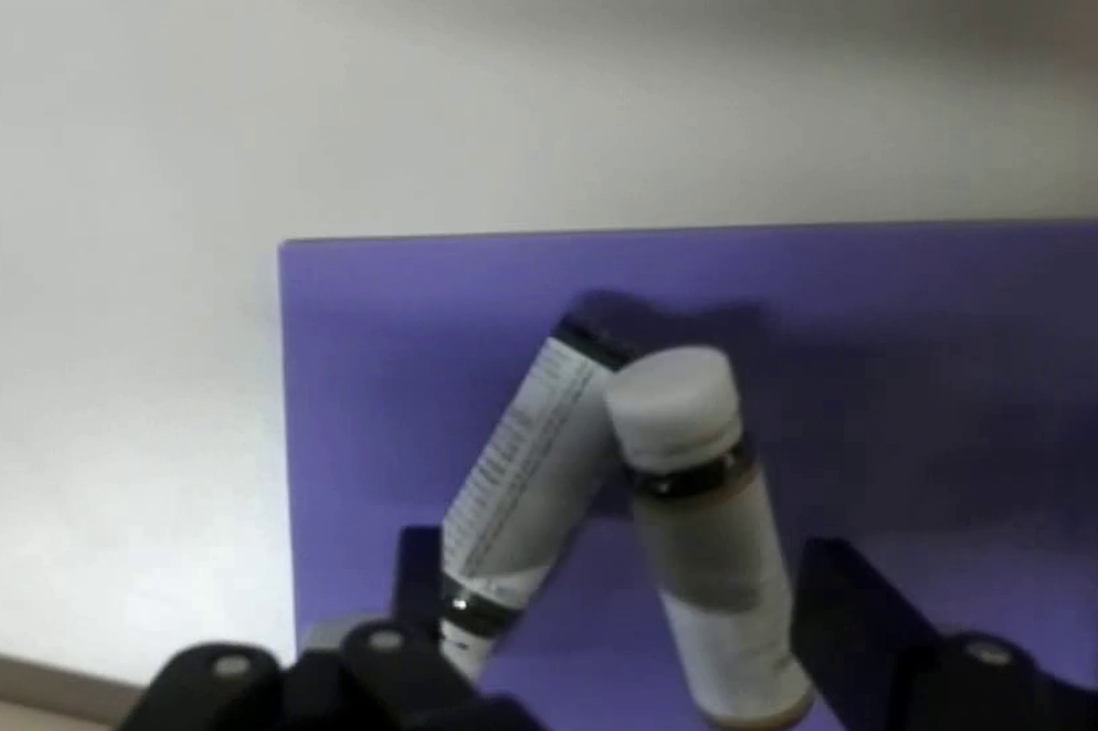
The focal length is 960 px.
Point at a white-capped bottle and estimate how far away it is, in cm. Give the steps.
Location: (687, 448)
Edges: (649, 559), (775, 527)
Apparent size = sqrt((775 - 649)^2 + (559 - 527)^2) = 130 px
Actual size: about 2.3 cm
Depth = focal length * actual size / apparent size = 960 * 2.3 / 130 = 17.0 cm
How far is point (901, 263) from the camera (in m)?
0.20
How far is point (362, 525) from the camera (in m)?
0.21
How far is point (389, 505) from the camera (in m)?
0.21
